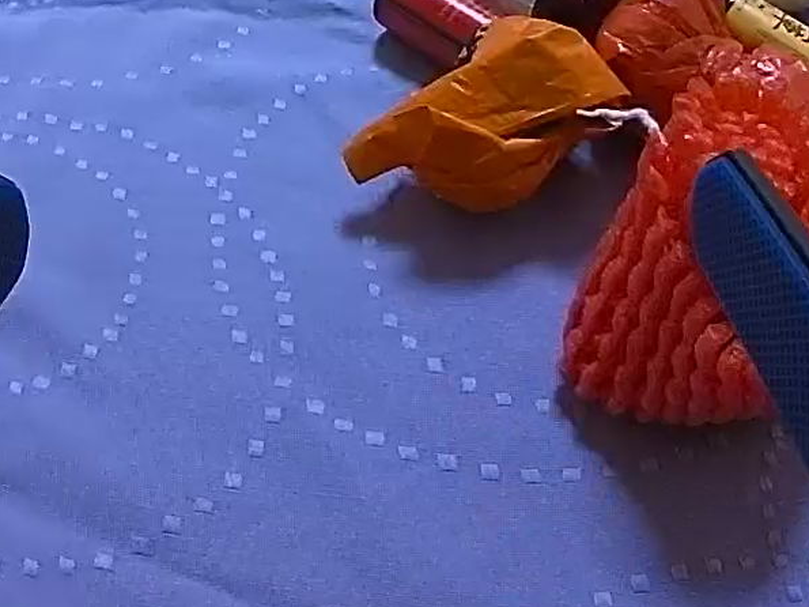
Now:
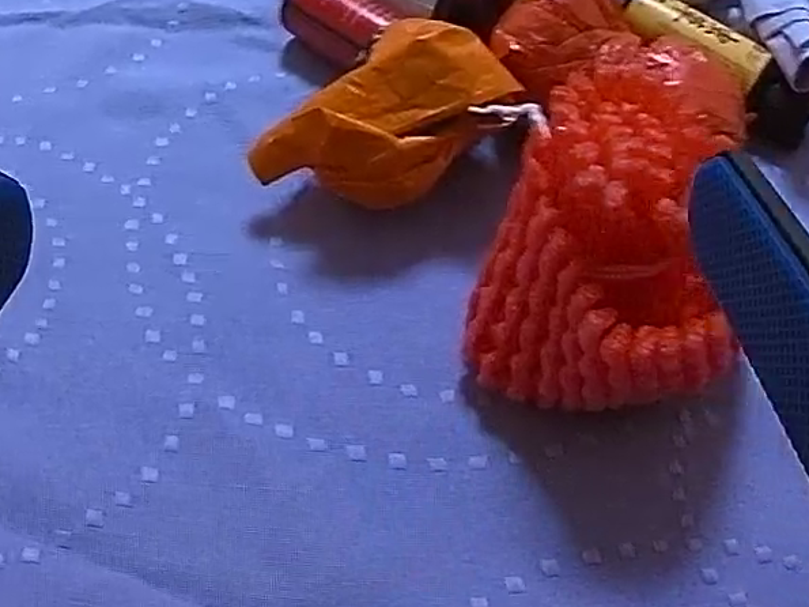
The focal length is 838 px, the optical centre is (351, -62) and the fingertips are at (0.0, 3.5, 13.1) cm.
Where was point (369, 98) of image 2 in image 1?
[475, 97]
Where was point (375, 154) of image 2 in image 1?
[481, 155]
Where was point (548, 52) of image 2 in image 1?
[655, 56]
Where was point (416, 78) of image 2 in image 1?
[524, 78]
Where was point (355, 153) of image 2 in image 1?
[459, 153]
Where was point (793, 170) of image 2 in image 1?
out of view
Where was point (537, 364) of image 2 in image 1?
[643, 376]
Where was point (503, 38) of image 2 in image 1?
[610, 40]
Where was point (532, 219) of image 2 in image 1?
[649, 229]
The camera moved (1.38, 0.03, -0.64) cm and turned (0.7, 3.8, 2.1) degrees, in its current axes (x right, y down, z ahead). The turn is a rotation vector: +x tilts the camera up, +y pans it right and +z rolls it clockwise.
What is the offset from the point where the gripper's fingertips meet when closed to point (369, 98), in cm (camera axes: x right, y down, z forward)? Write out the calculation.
Same point in image 1: (475, 97)
Lens distortion: small
With the camera's turn undone = (475, 97) rotated by (-0.7, -3.8, -2.1) degrees = (425, 103)
Disparity in x = 425 − 369 = 56 px
Pixels from centre = 425 − 351 = 74 px
Depth = (focal length × move right − pixels from centre × move ahead) / disparity = (838 × 1.38 − 74 × (-0.64)) / 56 = (1156.44 − (-47.36)) / 56 = 1203.8 / 56 = 21.5 cm
Right of the camera = (x − centre x) × depth / focal length = (369 − 351) × 21.5 / 838 = 0.5 cm
Down from the camera = (y − centre y) × depth / focal length = (98 − (-62)) × 21.5 / 838 = 4.1 cm
From the fingertips = (right, down, depth) − fingertips = (0.5, 4.1, 21.5) − (0.0, 3.5, 13.1) = (0.5, 0.6, 8.4) cm
If I closed now, would that point be between the fingertips? no
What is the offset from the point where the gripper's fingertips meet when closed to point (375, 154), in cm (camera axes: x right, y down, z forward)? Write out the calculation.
Same point in image 1: (481, 155)
Lens distortion: small
With the camera's turn undone = (481, 155) rotated by (-0.7, -3.8, -2.1) degrees = (433, 160)
Disparity in x = 433 − 375 = 58 px
Pixels from centre = 433 − 351 = 82 px
Depth = (focal length × move right − pixels from centre × move ahead) / disparity = (838 × 1.38 − 82 × (-0.64)) / 58 = (1156.44 − (-52.48)) / 58 = 1208.92 / 58 = 20.8 cm
Right of the camera = (x − centre x) × depth / focal length = (375 − 351) × 20.8 / 838 = 0.6 cm
Down from the camera = (y − centre y) × depth / focal length = (154 − (-62)) × 20.8 / 838 = 5.4 cm
From the fingertips = (right, down, depth) − fingertips = (0.6, 5.4, 20.8) − (0.0, 3.5, 13.1) = (0.6, 1.9, 7.7) cm
If I closed now, would that point be between the fingertips? no
